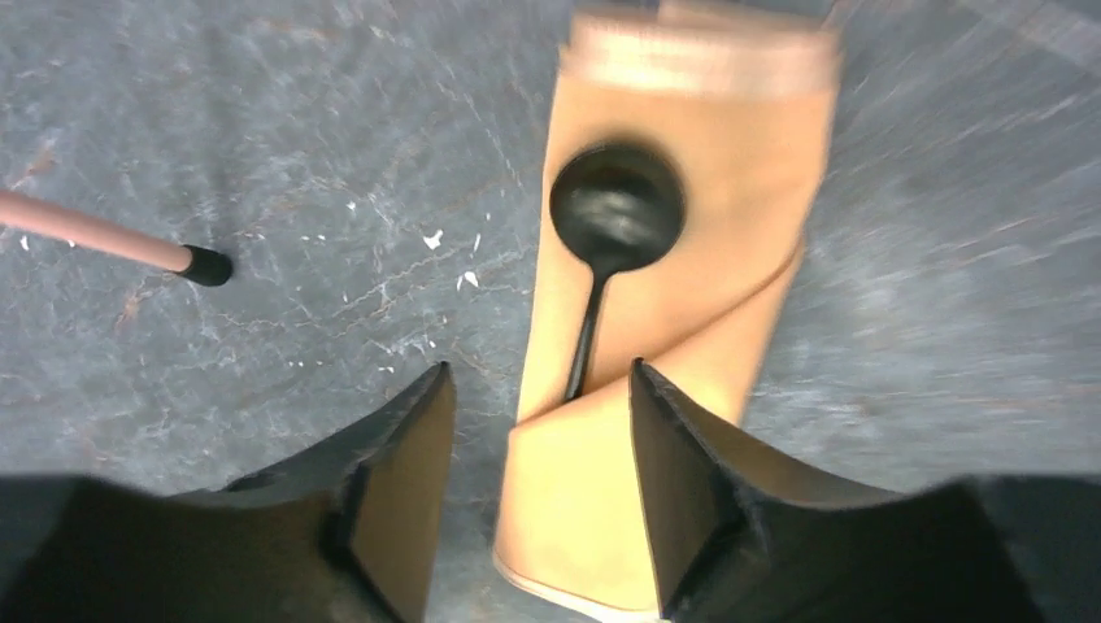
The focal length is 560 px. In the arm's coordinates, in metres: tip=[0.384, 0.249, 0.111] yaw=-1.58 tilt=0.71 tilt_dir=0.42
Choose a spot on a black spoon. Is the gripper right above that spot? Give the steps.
Black spoon: pixel (617, 197)
Going straight down, the gripper lands at: (614, 307)
Gap right in the picture ≈ 0.005 m
Gap up in the picture ≈ 0.043 m
Picture right, in the arm's axes = (cos(yaw), sin(yaw)) = (cos(-1.58), sin(-1.58)) = (-0.009, -1.000)
Picture up, in the arm's axes = (-sin(yaw), cos(yaw)) = (1.000, -0.009)
Move = gap right × picture right + gap up × picture up = 0.005 × (-0.009, -1.000) + 0.043 × (1.000, -0.009) = (0.043, -0.005) m
New position = tip + move = (0.384, 0.249) + (0.043, -0.005) = (0.427, 0.244) m
Length of the move = √(0.043² + (-0.005)²) = 0.043 m
Lined up (within 0.02 m)? 0.043 ≥ 0.02, so no
